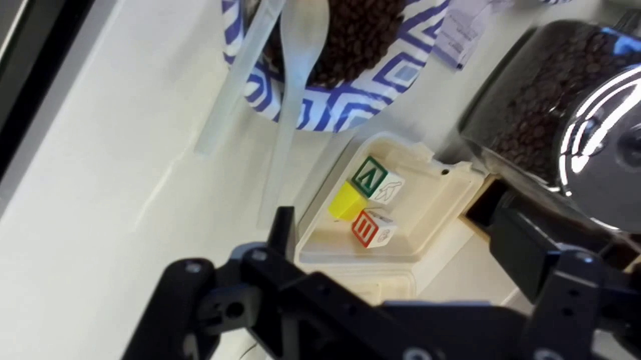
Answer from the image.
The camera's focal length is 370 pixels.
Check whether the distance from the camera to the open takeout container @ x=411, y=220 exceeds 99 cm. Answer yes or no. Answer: no
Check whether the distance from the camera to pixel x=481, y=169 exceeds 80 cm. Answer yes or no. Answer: no
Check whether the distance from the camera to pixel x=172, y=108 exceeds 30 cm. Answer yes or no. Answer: no
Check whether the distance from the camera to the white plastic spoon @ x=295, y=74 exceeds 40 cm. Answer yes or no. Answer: no
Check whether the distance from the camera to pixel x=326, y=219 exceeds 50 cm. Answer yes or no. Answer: no
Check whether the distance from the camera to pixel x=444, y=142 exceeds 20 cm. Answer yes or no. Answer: yes
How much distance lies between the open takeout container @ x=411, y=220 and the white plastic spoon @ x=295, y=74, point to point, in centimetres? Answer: 29.9 cm
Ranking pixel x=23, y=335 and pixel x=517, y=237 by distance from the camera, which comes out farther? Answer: pixel x=23, y=335
